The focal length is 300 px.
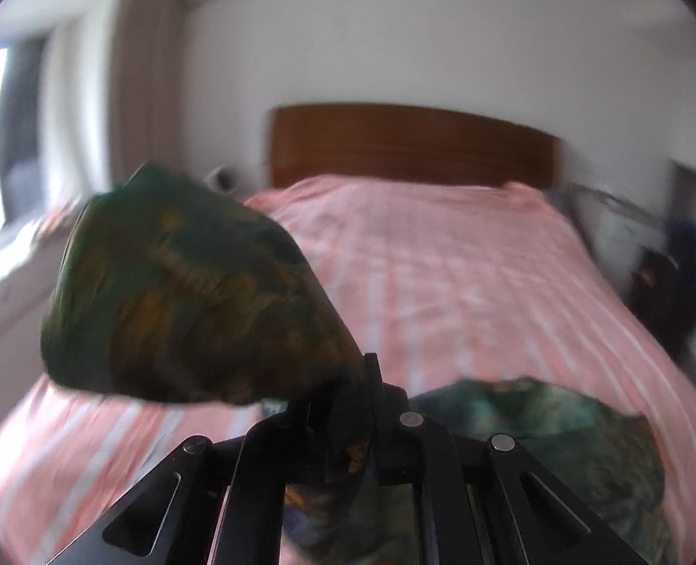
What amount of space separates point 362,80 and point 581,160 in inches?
74.88

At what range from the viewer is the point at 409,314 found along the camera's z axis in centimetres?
74.8

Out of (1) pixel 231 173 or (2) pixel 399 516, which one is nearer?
(2) pixel 399 516

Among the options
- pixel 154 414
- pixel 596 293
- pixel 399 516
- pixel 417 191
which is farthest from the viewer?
pixel 417 191

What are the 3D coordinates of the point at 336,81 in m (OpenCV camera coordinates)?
(-0.083, -1.514, 1.914)

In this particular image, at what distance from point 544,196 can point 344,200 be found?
136.3cm

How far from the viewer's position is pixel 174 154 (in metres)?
2.290

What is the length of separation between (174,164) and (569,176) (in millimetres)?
3486

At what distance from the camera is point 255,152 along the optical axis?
7.397ft

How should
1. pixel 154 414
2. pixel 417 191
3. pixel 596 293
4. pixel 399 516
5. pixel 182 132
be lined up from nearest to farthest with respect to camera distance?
pixel 399 516 < pixel 154 414 < pixel 596 293 < pixel 417 191 < pixel 182 132

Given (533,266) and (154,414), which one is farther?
(533,266)

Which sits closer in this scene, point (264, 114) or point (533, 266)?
point (533, 266)

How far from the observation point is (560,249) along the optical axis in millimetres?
1291

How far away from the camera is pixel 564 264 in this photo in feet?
3.656

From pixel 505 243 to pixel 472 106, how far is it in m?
1.274

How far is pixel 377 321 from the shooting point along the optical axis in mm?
711

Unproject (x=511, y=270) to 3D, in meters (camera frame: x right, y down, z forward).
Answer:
(0.615, -0.049, 1.022)

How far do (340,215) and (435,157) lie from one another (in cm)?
93.1

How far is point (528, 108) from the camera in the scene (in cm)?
173.8

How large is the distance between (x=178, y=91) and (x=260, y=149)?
1066 mm

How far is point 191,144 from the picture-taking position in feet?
7.404

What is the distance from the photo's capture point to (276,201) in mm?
1742

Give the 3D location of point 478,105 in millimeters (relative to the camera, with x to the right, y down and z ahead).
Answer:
(969, -1324, 1824)
